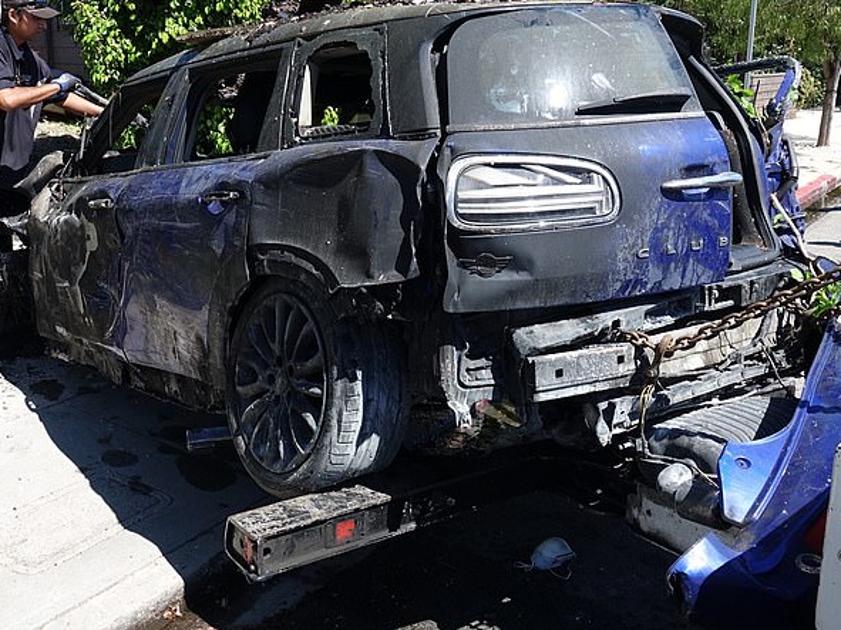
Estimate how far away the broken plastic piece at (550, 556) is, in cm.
388.1
